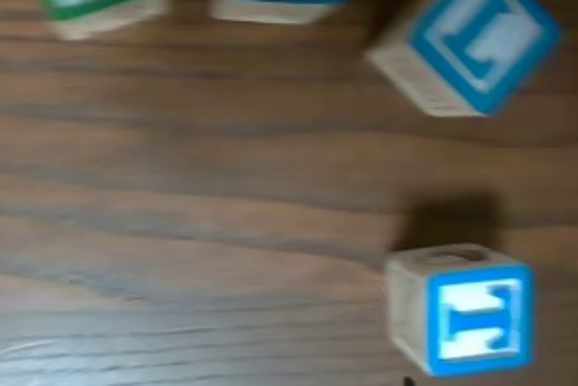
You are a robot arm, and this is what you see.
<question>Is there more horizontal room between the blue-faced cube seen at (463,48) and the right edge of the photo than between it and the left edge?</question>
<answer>no</answer>
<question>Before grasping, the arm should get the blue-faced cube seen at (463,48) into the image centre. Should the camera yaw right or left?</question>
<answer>right</answer>
